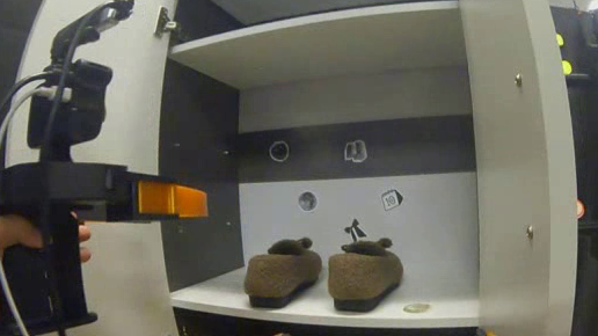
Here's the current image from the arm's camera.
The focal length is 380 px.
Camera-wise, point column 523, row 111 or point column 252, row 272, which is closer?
point column 523, row 111
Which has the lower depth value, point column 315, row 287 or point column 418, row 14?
point column 418, row 14
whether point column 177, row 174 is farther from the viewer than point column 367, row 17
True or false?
true
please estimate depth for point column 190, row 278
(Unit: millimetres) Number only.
595
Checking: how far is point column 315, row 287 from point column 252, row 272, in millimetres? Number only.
126
